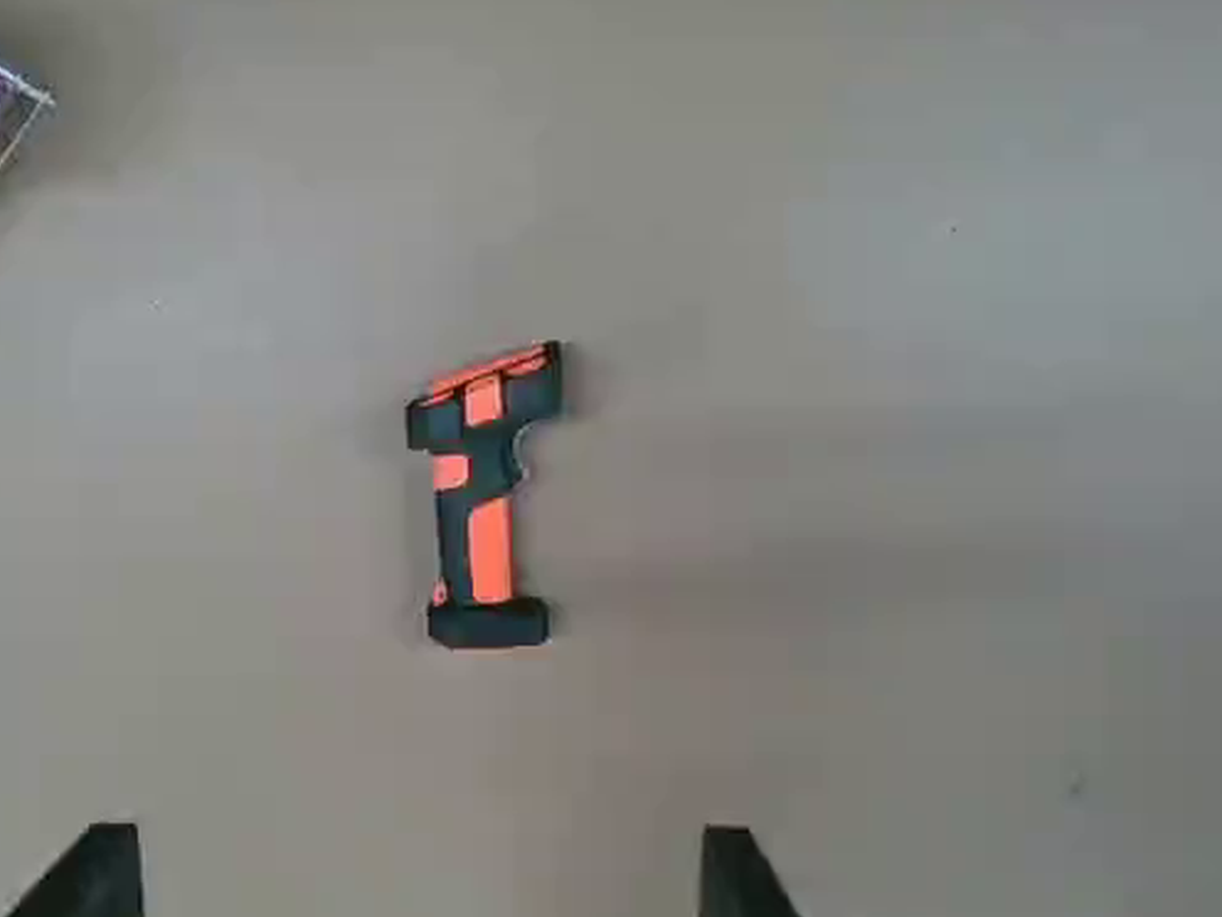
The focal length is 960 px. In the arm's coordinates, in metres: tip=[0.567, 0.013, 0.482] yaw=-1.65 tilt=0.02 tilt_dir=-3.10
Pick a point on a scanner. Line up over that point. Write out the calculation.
Scanner: at (479, 494)
Going straight down, the gripper lands at: (474, 506)
Error right in the picture ~ 0.003 m
Error up in the picture ~ 0.008 m
Picture right, in the arm's axes = (cos(yaw), sin(yaw)) = (cos(-1.65), sin(-1.65)) = (-0.079, -0.997)
Picture up, in the arm's axes = (-sin(yaw), cos(yaw)) = (0.997, -0.079)
Move = error right * picture right + error up * picture up = 0.003 * (-0.079, -0.997) + 0.008 * (0.997, -0.079) = (0.008, -0.004) m
New position = tip + move = (0.567, 0.013) + (0.008, -0.004) = (0.575, 0.009) m
Distance to move = sqrt(0.008**2 + (-0.004)**2) = 0.009 m
Already lined up (within 0.02 m)? 0.009 < 0.02, so yes
